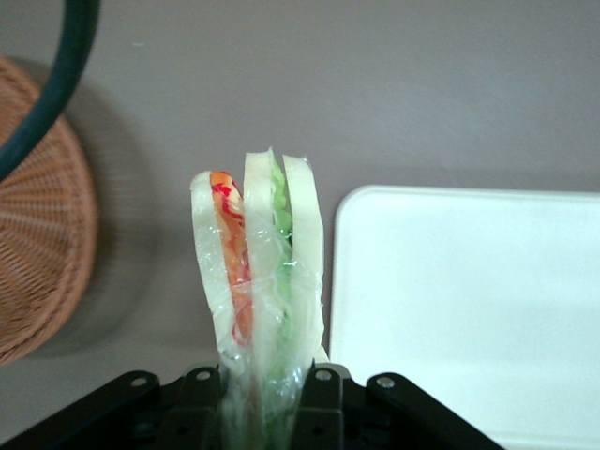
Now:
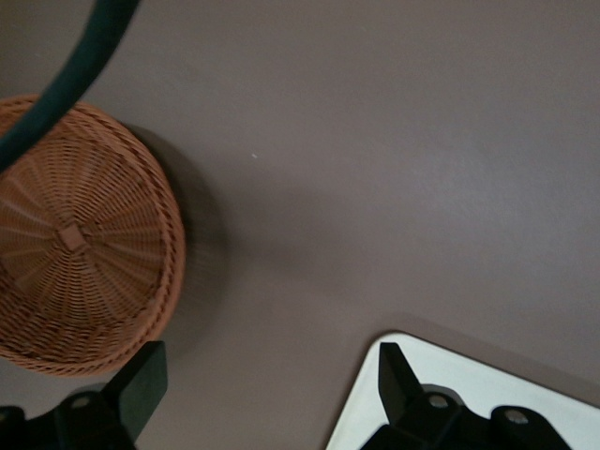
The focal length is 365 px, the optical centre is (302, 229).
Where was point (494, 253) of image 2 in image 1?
[439, 64]
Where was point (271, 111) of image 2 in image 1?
out of view
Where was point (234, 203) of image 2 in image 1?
[139, 108]
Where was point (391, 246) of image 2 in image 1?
[325, 95]
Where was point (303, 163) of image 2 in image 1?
[198, 34]
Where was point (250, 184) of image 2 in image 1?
[148, 78]
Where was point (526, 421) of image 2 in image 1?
on the gripper
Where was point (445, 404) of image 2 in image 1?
on the gripper
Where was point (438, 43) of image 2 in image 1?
out of view
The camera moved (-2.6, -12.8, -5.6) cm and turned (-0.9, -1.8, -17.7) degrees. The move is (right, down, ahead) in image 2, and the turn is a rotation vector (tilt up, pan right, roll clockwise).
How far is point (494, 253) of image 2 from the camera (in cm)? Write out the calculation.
In image 1: (439, 64)
Lens distortion: small
With the camera's turn undone = (439, 64) rotated by (0.9, 1.8, 17.7) degrees = (499, 107)
Disparity in y = 107 − 253 = -146 px
Pixels from centre = 107 − 229 = -122 px
Depth = (focal length × move down − pixels from centre × move ahead) ÷ disparity = (365 × (-12.8) − (-122) × (-5.6)) ÷ (-146) = (-4672 − 683.2) ÷ (-146) = -5355.2 ÷ (-146) = 36.7 cm
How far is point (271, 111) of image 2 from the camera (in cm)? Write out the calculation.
In image 1: out of view, so can't triangulate
Depth ≈ 37.3 cm
